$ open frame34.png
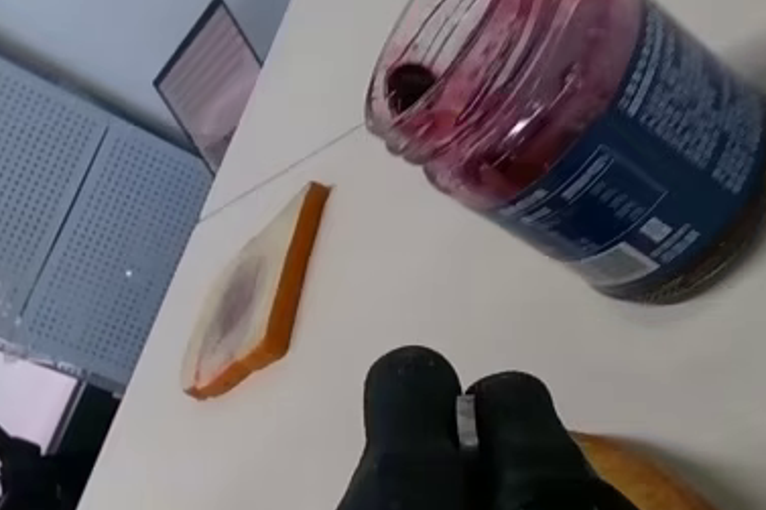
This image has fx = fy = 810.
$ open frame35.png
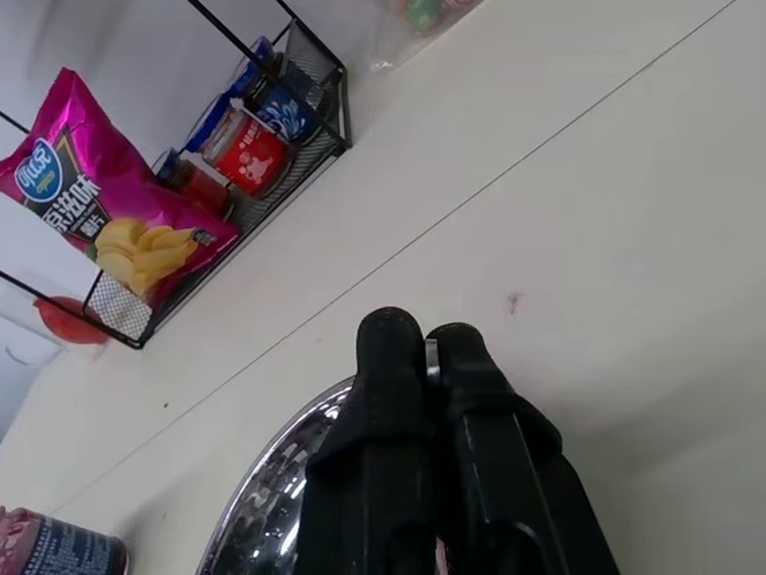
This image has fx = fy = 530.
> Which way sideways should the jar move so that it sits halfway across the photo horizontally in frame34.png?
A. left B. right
A
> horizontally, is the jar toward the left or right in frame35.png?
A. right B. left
B
